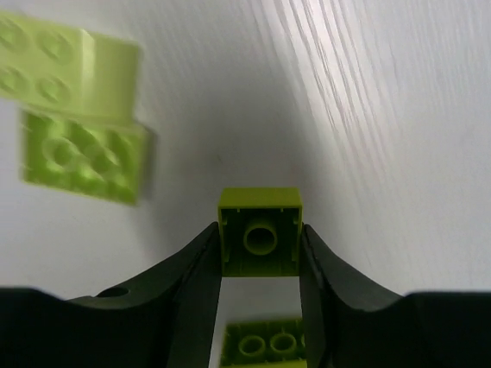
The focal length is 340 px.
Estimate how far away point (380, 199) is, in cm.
16.4
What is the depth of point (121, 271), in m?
0.176
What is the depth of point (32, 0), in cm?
13.4
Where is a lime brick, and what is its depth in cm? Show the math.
Pixel: (81, 157)
Opposite edges: (24, 149), (143, 165)
Size in the image = √((143 - 24)² + (165 - 149)²) = 120 px
Physical size ≈ 4.7 cm
Distance = focal length × physical size / size in the image = 340 × 4.7 / 120 = 13.3 cm
